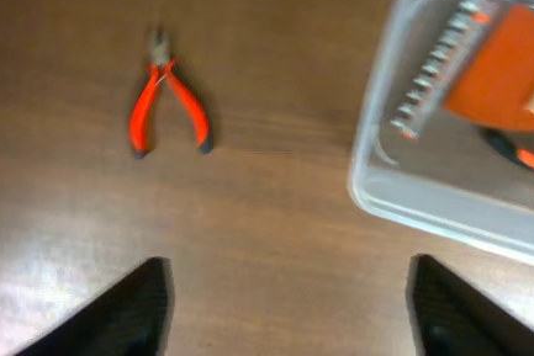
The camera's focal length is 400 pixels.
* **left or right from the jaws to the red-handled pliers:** Left
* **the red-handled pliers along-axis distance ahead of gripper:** 26 cm
